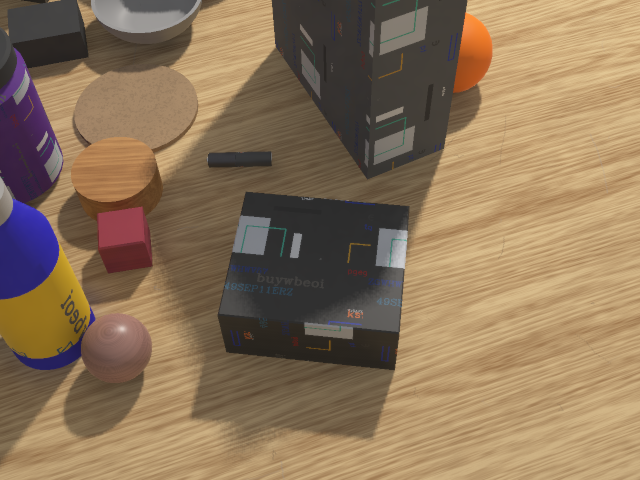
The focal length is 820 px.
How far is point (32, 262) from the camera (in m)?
0.41
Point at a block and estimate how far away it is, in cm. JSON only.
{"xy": [124, 240], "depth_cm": 50.1}
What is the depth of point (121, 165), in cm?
54.1
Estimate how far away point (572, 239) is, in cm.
53.0
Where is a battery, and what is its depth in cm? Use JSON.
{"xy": [239, 159], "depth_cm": 56.3}
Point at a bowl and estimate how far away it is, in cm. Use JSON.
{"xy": [145, 18], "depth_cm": 65.8}
